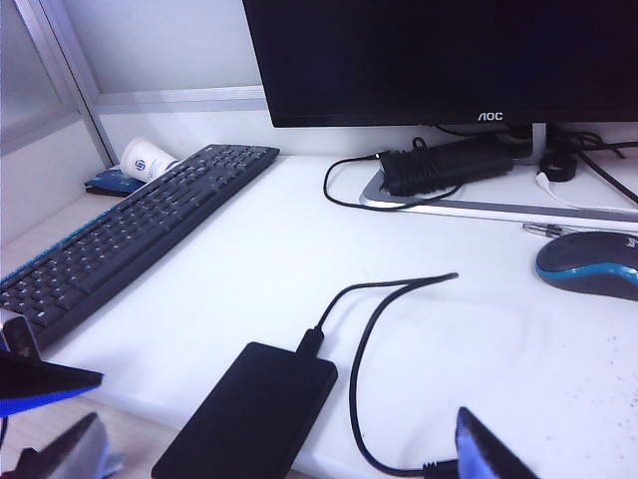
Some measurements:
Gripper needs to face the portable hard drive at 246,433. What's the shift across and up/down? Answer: left by 4.5 cm, down by 18.3 cm
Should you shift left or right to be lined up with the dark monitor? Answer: right
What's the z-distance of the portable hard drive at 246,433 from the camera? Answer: 29.7 cm
